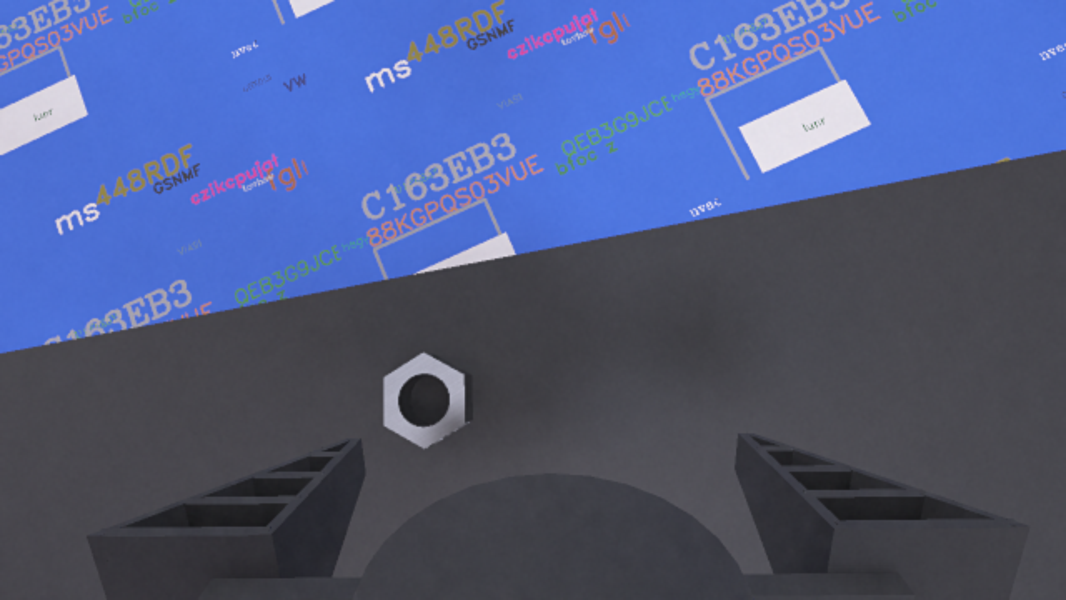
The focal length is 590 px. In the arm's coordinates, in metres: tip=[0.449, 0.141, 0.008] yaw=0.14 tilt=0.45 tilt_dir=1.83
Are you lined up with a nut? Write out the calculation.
Nut: pixel (402, 402)
Going straight down, the gripper lands at: (560, 427)
Offset right in the image ≈ -0.062 m
Offset up in the image ≈ 0.012 m
Image right, in the arm's axes = (cos(yaw), sin(yaw)) = (cos(0.14), sin(0.14)) = (0.990, 0.140)
Image up, in the arm's axes = (-sin(yaw), cos(yaw)) = (-0.140, 0.990)
Move = offset right · image right + offset up · image up = -0.062 · (0.990, 0.140) + 0.012 · (-0.140, 0.990) = (-0.063, 0.003) m
New position = tip + move = (0.449, 0.141) + (-0.063, 0.003) = (0.386, 0.144) m
Distance to move = √((-0.063)² + 0.003²) = 0.063 m
Lined up (within 0.02 m)? 0.063 ≥ 0.02, so no
